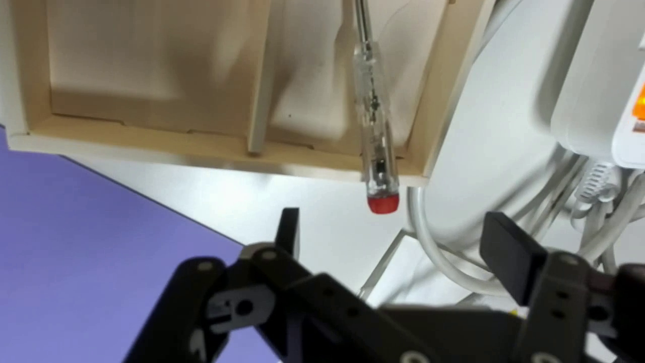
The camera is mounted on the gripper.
What is the depth value of the spot at (222, 22)? No need to be exact. Reply in plain English.
Answer: Maybe 16 cm.
Tell me if the pen near (374, 110) is beyond 7 cm from the camera. Return a boolean.
Answer: true
Is it more than 20 cm from the camera to the pale wood tray near (151, 146)? Return a boolean.
Answer: false
